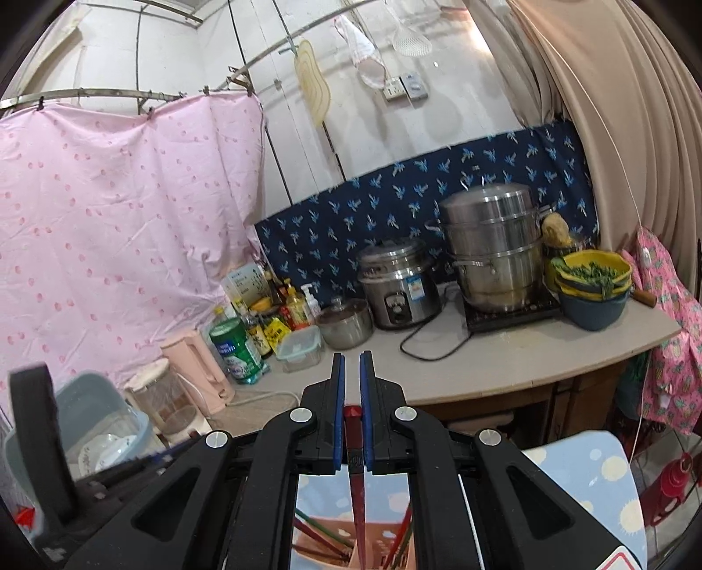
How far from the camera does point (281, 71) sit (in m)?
0.962

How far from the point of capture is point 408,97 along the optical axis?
0.897 meters

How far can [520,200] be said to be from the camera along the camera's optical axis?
1.796 ft

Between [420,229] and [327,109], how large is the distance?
564 mm

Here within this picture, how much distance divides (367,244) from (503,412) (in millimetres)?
899

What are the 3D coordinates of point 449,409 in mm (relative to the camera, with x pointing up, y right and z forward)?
(-322, 269, 680)

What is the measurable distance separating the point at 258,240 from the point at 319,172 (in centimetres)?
43.3

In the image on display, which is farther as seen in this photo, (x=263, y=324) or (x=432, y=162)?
(x=263, y=324)

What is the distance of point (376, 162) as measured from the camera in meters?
1.056

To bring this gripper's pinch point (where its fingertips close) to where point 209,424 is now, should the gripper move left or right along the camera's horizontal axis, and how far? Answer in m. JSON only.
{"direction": "left", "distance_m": 0.382}

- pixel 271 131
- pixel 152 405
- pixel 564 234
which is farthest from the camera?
pixel 271 131

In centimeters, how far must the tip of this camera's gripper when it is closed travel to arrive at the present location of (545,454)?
44.7

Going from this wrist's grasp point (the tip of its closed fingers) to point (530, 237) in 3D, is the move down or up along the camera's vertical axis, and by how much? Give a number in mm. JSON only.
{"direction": "up", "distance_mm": 181}

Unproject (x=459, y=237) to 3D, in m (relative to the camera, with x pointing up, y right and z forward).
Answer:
(0.148, 0.278, 0.661)

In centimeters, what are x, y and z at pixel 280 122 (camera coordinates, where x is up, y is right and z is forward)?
(82.4, -34.9, 108.4)

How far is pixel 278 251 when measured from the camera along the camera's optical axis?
1.248 m

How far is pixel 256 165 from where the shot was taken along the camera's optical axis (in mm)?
1130

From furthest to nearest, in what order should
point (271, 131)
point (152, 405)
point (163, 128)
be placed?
point (271, 131) → point (163, 128) → point (152, 405)

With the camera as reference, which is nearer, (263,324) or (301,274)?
(263,324)

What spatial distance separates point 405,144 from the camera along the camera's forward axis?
0.993m

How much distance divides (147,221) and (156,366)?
496 millimetres

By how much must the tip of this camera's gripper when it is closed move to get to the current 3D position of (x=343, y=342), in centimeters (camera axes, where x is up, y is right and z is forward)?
(-12.0, -3.3, 75.1)

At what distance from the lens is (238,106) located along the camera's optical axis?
0.949 m

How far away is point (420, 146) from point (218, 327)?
1042 mm

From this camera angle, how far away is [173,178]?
0.813 m

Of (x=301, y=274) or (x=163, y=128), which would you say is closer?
(x=163, y=128)

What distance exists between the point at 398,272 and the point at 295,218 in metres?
0.577
